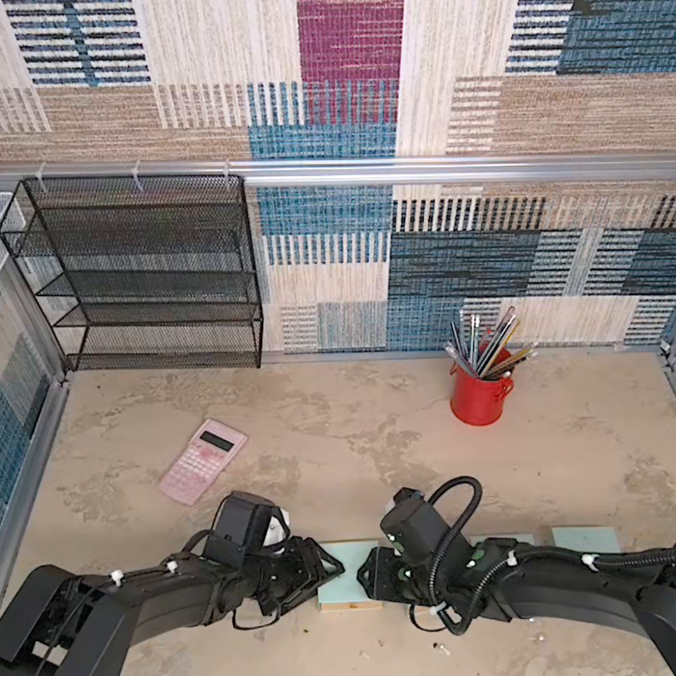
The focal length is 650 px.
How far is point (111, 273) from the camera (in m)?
1.12
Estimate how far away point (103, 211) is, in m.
1.02
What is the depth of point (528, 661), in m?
0.87
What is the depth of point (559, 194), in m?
1.02
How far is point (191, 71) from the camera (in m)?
0.85
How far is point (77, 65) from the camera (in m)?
0.85
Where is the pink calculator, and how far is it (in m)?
(214, 446), 1.080 m
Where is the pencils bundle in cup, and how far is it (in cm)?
(487, 355), 109.0 cm
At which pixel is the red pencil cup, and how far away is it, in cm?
(477, 401), 111.2 cm
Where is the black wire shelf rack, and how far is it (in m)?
(128, 266), 1.101 m
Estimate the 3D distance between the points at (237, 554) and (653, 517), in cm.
66.0
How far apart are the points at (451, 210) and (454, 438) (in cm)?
37.7
